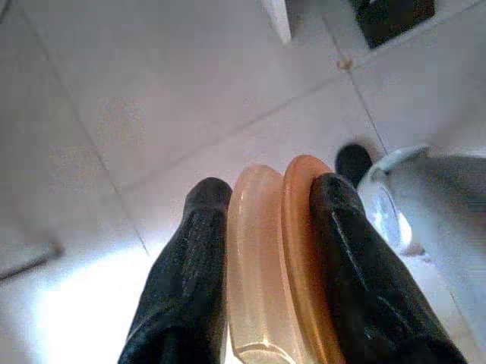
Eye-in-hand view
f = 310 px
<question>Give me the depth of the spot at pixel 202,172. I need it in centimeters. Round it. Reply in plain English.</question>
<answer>The spot at pixel 202,172 sits 67 centimeters from the camera.</answer>
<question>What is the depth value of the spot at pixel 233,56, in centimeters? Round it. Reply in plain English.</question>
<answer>The spot at pixel 233,56 has a depth from the camera of 62 centimeters.</answer>
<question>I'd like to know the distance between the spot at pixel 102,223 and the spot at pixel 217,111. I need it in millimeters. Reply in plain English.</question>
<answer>The straight-line distance between the spot at pixel 102,223 and the spot at pixel 217,111 is 398 millimeters.</answer>
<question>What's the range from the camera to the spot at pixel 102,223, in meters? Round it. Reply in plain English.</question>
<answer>The distance between the lens and the spot at pixel 102,223 is 0.75 meters.</answer>
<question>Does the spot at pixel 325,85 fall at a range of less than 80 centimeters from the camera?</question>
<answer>yes</answer>
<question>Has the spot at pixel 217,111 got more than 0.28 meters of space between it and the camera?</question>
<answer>yes</answer>
